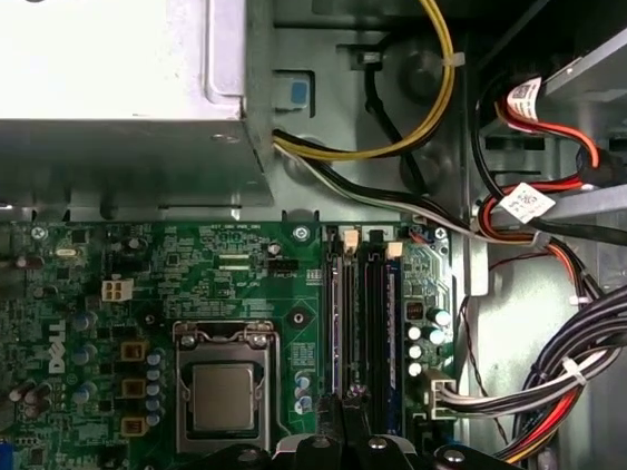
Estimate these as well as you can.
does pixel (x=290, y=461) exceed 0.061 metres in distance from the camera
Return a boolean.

True

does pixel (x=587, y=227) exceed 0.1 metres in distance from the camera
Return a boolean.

True

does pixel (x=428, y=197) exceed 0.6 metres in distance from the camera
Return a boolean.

False

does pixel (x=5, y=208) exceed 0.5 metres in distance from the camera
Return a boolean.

False

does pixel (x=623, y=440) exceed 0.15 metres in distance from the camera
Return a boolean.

True

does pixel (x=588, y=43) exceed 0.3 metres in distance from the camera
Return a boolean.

False

